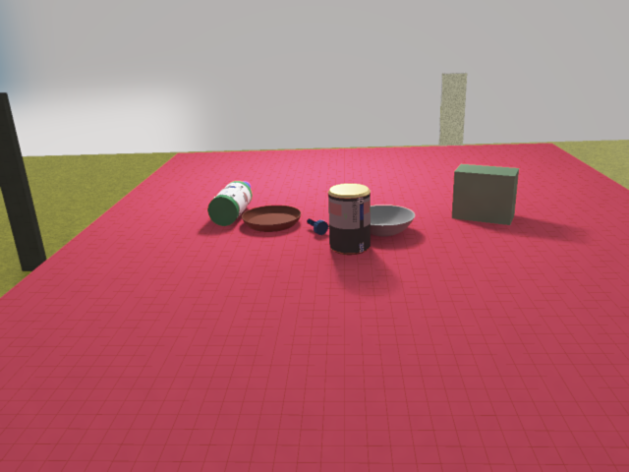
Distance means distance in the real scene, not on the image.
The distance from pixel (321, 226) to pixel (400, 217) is 15.9 cm.
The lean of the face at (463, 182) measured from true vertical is 0°.
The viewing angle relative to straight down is 68°.
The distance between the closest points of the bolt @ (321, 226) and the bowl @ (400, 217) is 5.0 cm.
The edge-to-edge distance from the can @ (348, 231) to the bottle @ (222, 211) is 21.8 cm.
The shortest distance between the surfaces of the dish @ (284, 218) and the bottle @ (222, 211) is 0.7 cm.
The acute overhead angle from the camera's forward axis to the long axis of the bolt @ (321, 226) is 31°.
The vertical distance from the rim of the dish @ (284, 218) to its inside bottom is 1.5 cm.
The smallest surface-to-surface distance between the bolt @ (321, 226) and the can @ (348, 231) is 4.5 cm.
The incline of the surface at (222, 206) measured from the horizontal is 90°.
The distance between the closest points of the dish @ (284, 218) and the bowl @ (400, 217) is 11.1 cm.
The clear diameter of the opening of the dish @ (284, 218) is 11.8 cm.
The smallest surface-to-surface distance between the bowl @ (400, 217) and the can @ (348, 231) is 0.6 cm.
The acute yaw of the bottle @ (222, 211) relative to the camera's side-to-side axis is 81°.
